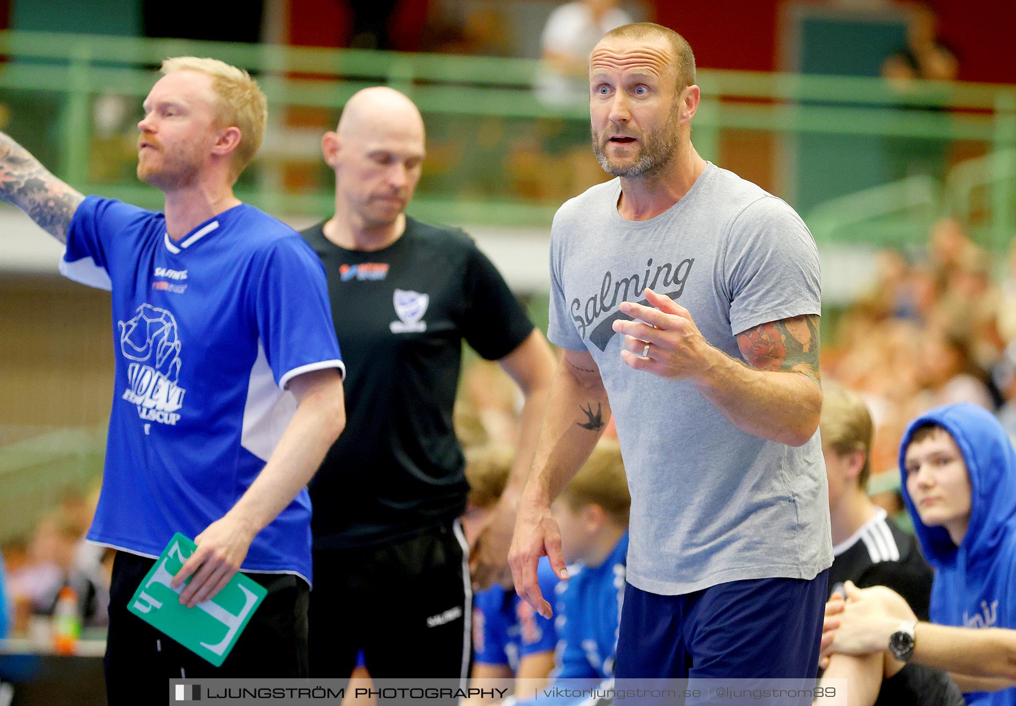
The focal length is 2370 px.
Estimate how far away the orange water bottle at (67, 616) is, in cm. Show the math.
Edges: (66, 586), (66, 654)
Real span ≈ 39.2 cm
Span in pixels = 654 − 586 = 68 px
Distance = focal length × real span / span in pixels = 2370 × 39.2 / 68 = 1366.2 cm
